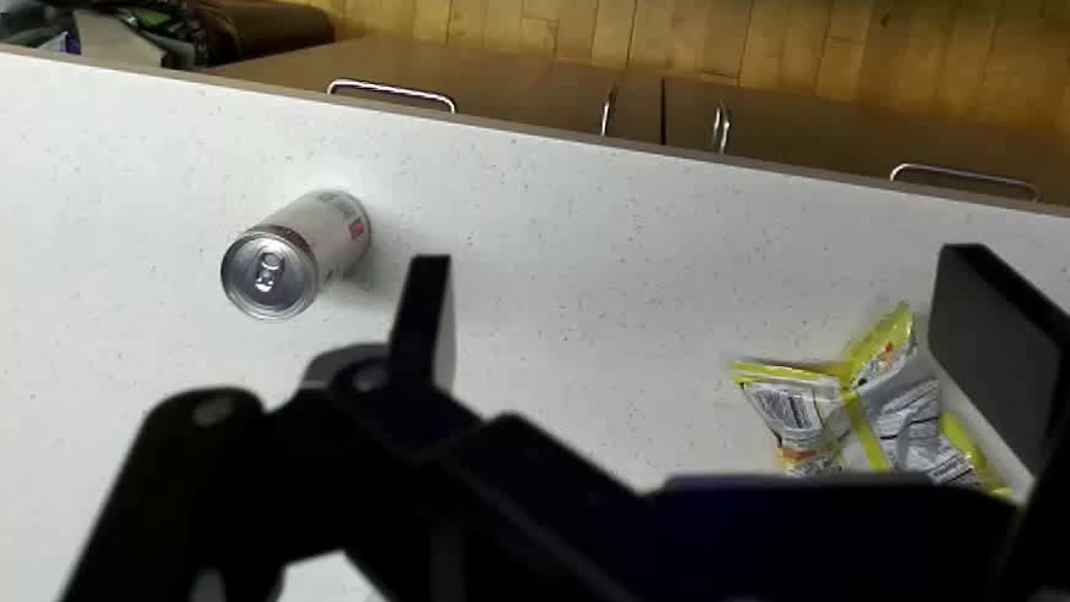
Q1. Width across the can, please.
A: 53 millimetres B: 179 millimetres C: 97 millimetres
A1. A: 53 millimetres

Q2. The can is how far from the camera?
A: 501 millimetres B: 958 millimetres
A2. A: 501 millimetres

